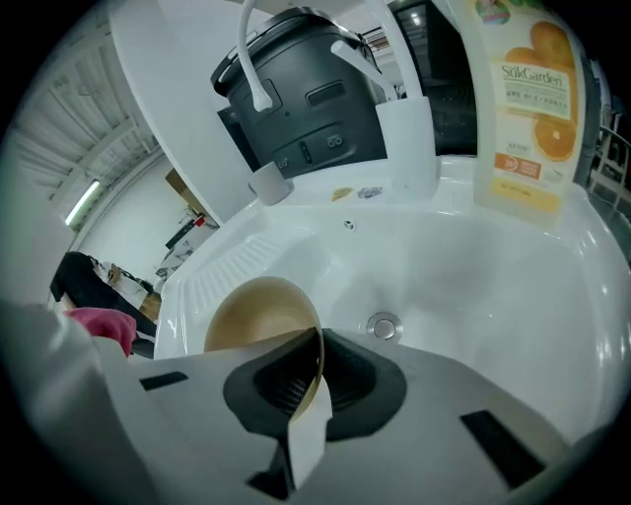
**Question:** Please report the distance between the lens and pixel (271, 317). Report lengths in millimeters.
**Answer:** 138 millimetres

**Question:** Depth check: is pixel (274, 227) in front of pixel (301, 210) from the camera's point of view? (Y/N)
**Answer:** N

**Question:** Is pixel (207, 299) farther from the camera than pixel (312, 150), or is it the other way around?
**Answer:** Pixel (312, 150)

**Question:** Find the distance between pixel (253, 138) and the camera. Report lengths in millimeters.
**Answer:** 512 millimetres

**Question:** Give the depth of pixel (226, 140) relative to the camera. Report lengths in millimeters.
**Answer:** 467 millimetres

